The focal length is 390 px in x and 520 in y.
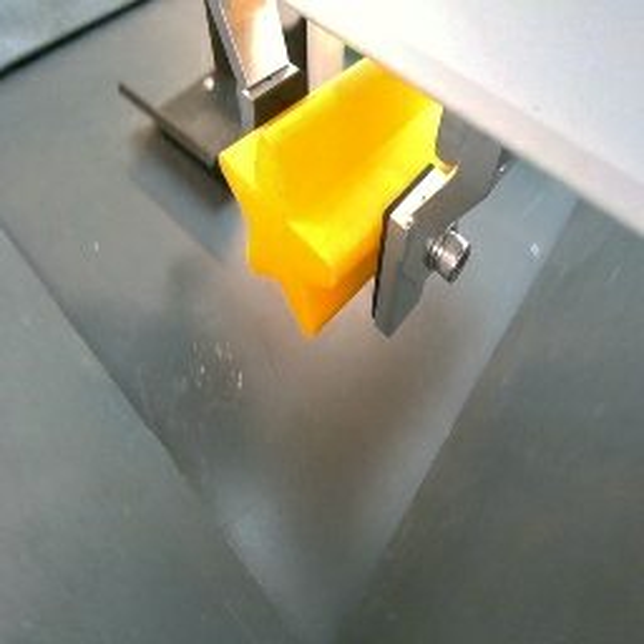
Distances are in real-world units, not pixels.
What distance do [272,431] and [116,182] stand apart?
21.9cm

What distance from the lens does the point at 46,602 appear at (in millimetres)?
130

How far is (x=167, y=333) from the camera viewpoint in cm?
25.4

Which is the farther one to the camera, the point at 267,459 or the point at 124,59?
the point at 124,59

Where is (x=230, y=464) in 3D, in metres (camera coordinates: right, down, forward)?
(-0.046, 0.058, 0.214)

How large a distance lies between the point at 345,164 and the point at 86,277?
0.229 m

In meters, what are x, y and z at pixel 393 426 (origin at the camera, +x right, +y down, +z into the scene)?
(0.045, 0.044, 0.222)

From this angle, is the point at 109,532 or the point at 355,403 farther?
the point at 355,403

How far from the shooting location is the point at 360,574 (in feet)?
0.617

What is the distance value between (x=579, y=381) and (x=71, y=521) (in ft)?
0.722

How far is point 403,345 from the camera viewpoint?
24.5 centimetres

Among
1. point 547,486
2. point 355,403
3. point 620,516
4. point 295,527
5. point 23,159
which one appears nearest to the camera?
point 620,516

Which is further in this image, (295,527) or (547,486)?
(295,527)

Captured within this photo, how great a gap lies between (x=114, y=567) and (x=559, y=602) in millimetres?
156

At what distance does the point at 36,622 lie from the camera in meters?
0.125

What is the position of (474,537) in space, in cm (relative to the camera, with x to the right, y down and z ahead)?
(6.4, 6.5, 15.7)

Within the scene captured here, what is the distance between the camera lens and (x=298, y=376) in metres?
0.238

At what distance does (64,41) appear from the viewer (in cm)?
43.1

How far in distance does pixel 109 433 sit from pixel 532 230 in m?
0.294

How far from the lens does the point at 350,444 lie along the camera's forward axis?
21.8 cm

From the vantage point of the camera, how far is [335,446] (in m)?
0.217

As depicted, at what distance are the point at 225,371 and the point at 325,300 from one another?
0.406ft

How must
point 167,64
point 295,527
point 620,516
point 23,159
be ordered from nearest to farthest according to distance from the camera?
point 620,516
point 295,527
point 23,159
point 167,64
